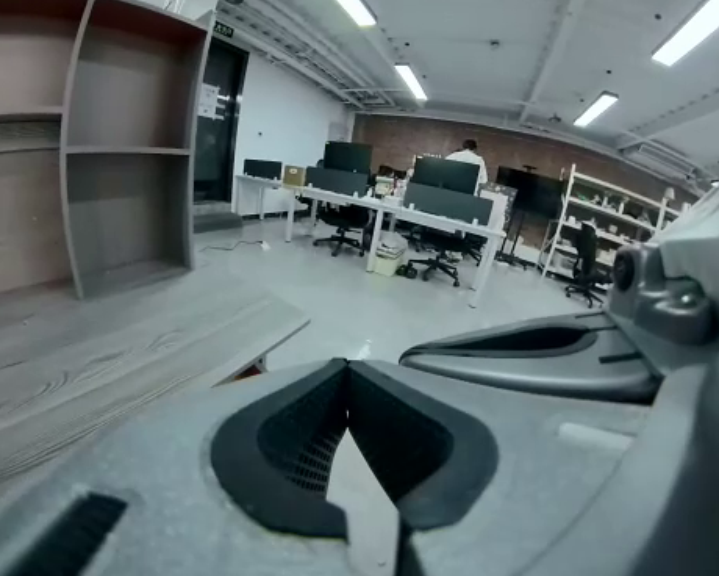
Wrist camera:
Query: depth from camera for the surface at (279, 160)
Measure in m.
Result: 3.68 meters
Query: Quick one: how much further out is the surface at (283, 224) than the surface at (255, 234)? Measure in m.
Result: 0.74 meters
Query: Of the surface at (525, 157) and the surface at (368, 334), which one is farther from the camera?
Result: The surface at (525, 157)
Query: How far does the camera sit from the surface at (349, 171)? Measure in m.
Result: 2.39 meters
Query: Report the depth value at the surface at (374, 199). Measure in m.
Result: 2.37 meters
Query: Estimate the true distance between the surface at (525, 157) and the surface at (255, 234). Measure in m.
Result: 5.20 meters
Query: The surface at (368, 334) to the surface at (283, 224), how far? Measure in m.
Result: 2.94 meters
